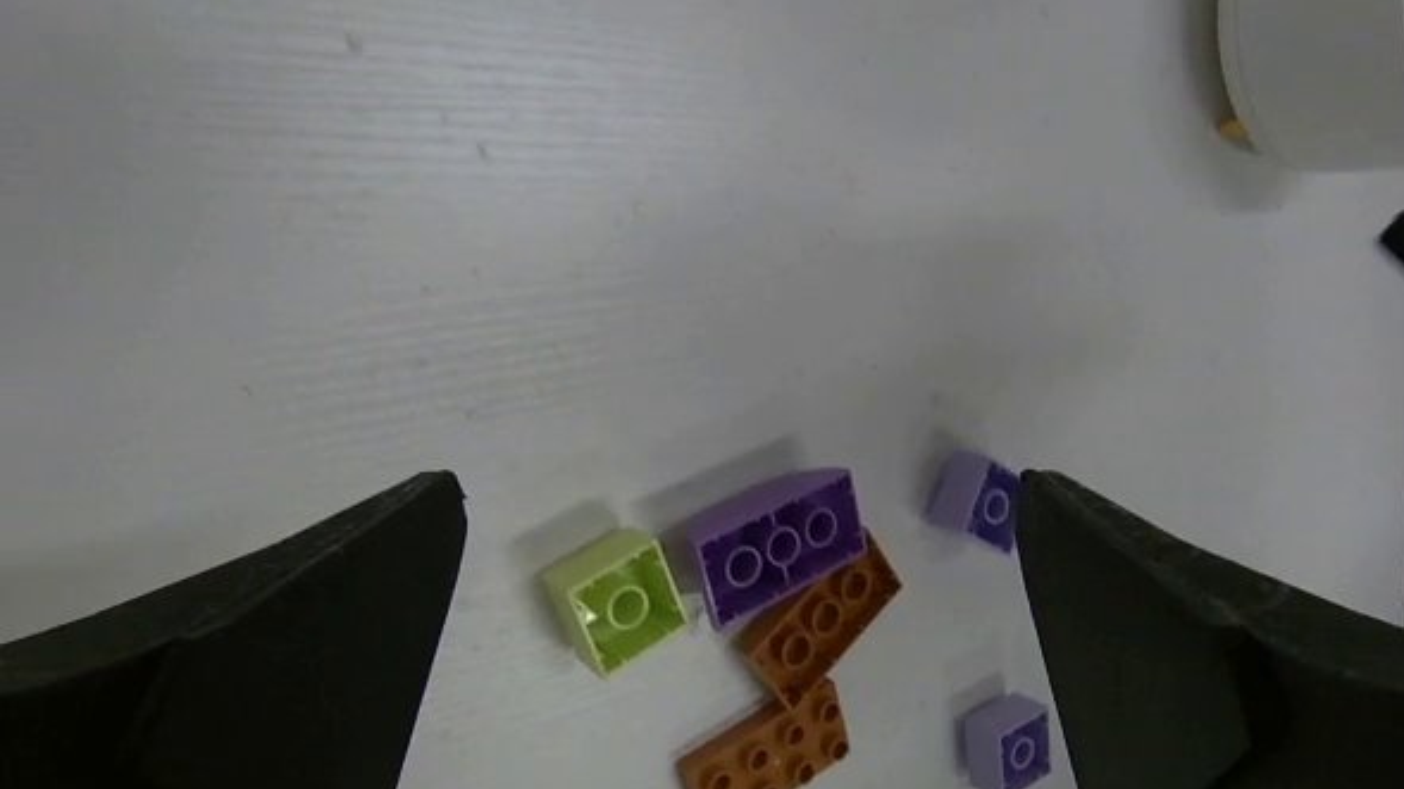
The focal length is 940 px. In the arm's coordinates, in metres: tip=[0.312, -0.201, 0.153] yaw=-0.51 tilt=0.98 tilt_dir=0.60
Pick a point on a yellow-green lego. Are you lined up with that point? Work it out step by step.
Yellow-green lego: at (611, 589)
Where the gripper would land if lowered vertically: (472, 427)
Offset right in the image ~ 0.034 m
Offset up in the image ~ -0.049 m
Image right, in the arm's axes = (cos(yaw), sin(yaw)) = (cos(-0.51), sin(-0.51)) = (0.873, -0.488)
Image up, in the arm's axes = (-sin(yaw), cos(yaw)) = (0.488, 0.873)
Move = offset right * image right + offset up * image up = 0.034 * (0.873, -0.488) + (-0.049) * (0.488, 0.873) = (0.006, -0.059) m
Goal = tip + move = (0.312, -0.201) + (0.006, -0.059) = (0.318, -0.260) m
Distance to move = sqrt(0.006**2 + (-0.059)**2) = 0.059 m
Lined up (within 0.02 m)? 0.059 >= 0.02, so no
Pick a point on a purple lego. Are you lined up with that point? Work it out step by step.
Purple lego: at (792, 530)
Where the gripper would land if lowered vertically: (472, 427)
Offset right in the image ~ 0.098 m
Offset up in the image ~ -0.038 m
Image right, in the arm's axes = (cos(yaw), sin(yaw)) = (cos(-0.51), sin(-0.51)) = (0.873, -0.488)
Image up, in the arm's axes = (-sin(yaw), cos(yaw)) = (0.488, 0.873)
Move = offset right * image right + offset up * image up = 0.098 * (0.873, -0.488) + (-0.038) * (0.488, 0.873) = (0.067, -0.081) m
Goal = tip + move = (0.312, -0.201) + (0.067, -0.081) = (0.379, -0.282) m
Distance to move = sqrt(0.067**2 + (-0.081)**2) = 0.105 m
Lined up (within 0.02 m)? 0.105 >= 0.02, so no
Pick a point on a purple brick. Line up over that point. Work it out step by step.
Purple brick: at (971, 501)
Where the gripper would land if lowered vertically: (472, 427)
Offset right in the image ~ 0.185 m
Offset up in the image ~ -0.038 m
Image right, in the arm's axes = (cos(yaw), sin(yaw)) = (cos(-0.51), sin(-0.51)) = (0.873, -0.488)
Image up, in the arm's axes = (-sin(yaw), cos(yaw)) = (0.488, 0.873)
Move = offset right * image right + offset up * image up = 0.185 * (0.873, -0.488) + (-0.038) * (0.488, 0.873) = (0.143, -0.123) m
Goal = tip + move = (0.312, -0.201) + (0.143, -0.123) = (0.455, -0.324) m
Distance to move = sqrt(0.143**2 + (-0.123)**2) = 0.189 m
Lined up to begin with (within 0.02 m)? 0.189 >= 0.02, so no
